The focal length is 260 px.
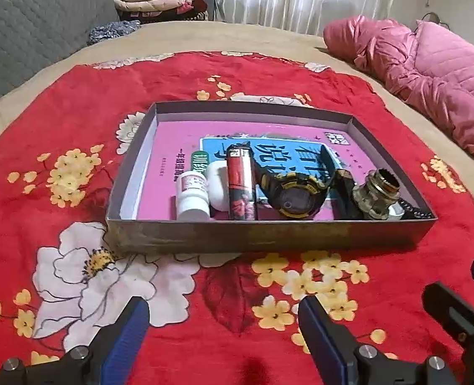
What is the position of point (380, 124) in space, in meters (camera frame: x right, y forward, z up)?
(0.282, 0.441, 0.144)

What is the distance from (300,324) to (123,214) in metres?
0.159

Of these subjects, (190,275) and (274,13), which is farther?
(274,13)

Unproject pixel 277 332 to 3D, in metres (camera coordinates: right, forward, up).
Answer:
(0.029, 0.156, -0.094)

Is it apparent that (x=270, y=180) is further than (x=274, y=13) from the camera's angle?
No

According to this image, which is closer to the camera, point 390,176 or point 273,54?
point 390,176

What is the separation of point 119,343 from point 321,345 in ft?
0.247

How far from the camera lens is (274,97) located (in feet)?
1.321

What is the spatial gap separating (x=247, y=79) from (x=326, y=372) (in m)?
0.498

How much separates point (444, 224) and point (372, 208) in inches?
7.07

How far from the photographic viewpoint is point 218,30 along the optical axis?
1.115 m

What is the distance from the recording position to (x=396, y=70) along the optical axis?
0.686 m

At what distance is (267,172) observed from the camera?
8.65 inches

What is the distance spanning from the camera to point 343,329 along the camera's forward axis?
81 mm

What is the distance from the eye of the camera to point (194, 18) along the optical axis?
1563 millimetres

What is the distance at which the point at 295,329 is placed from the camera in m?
0.157

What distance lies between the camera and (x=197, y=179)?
210 mm
